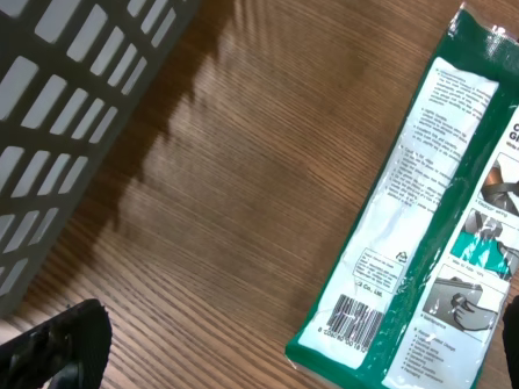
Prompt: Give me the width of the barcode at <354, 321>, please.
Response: Just about 3 cm.

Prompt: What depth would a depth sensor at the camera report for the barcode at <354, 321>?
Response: 27 cm.

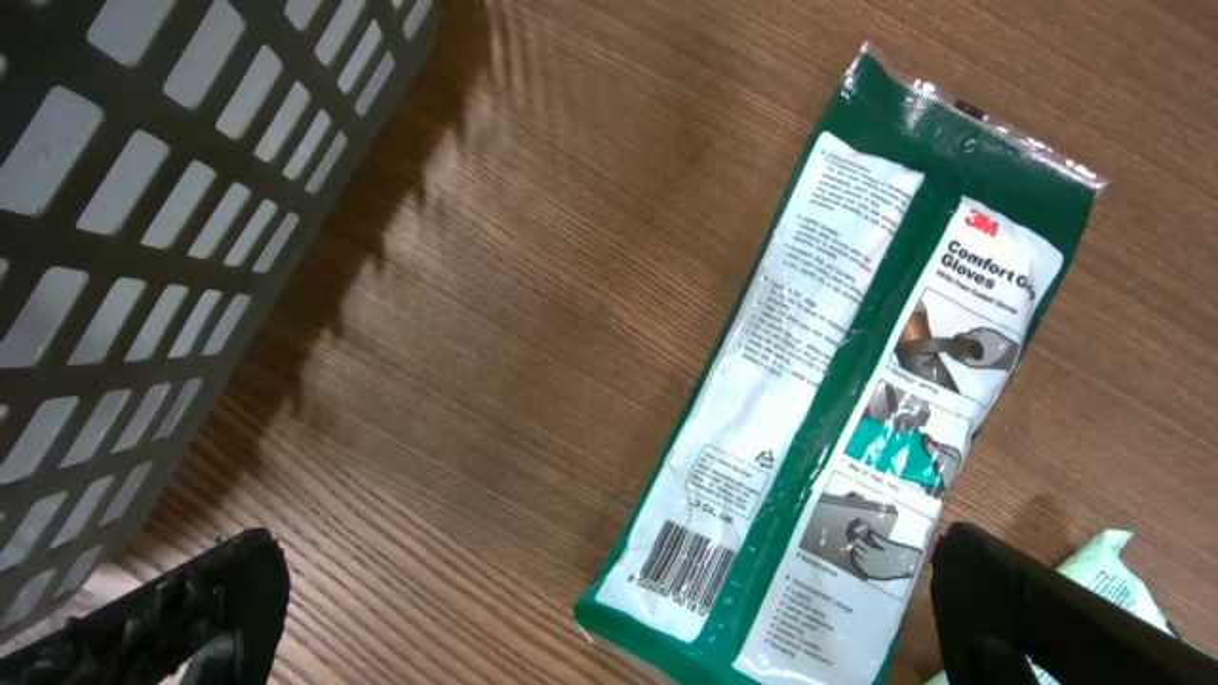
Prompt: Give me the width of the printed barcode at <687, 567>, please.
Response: Just about 4 cm.

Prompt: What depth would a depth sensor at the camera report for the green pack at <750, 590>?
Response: 27 cm.

